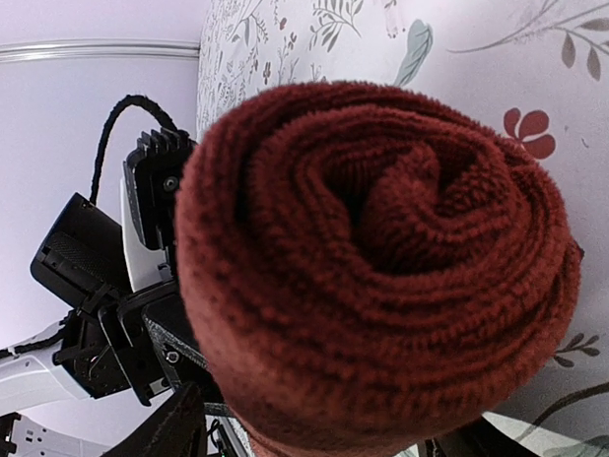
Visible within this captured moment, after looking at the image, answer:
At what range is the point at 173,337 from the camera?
135 millimetres

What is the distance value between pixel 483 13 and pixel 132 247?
18.1 cm

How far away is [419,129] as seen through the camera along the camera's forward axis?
0.053 meters

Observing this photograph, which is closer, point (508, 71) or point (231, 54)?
point (508, 71)

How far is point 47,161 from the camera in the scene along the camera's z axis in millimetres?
516

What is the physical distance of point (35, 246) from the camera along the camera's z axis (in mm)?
498

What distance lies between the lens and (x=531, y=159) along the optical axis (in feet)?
0.196

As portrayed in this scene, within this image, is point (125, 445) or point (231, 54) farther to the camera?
point (231, 54)

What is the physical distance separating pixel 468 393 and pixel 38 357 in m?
0.321

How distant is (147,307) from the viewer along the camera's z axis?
0.146 metres

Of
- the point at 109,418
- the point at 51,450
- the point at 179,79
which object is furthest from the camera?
the point at 179,79

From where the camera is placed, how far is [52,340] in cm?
22.9

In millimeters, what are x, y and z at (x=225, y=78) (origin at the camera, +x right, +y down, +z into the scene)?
(-91, -172, 352)

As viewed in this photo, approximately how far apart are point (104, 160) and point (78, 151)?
0.202ft

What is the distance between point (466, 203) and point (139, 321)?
15.2 cm

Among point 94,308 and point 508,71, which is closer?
point 508,71

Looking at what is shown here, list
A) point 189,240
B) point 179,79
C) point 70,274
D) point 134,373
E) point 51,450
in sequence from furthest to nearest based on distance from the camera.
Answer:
point 179,79 > point 51,450 > point 70,274 > point 134,373 > point 189,240

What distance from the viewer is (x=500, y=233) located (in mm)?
48

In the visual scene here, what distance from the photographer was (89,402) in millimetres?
512

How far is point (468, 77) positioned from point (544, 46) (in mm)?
24

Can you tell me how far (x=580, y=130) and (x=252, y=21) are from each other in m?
0.280

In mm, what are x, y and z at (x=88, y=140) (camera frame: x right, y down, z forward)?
(-428, -173, 555)

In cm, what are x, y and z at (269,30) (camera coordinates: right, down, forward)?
(-2.6, -14.5, 21.6)
